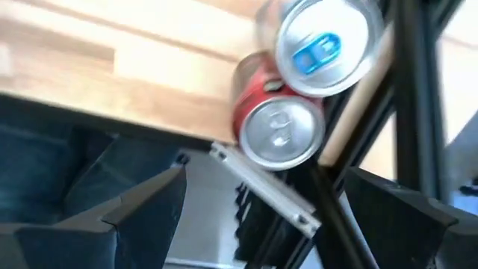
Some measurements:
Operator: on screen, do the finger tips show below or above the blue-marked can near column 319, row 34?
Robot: below
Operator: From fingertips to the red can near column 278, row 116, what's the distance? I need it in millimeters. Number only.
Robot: 58
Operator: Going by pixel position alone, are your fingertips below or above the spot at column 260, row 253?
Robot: above
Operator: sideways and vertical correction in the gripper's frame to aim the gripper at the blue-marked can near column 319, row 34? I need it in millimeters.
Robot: right 27 and up 61
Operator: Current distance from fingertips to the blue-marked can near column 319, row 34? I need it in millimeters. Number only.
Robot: 74
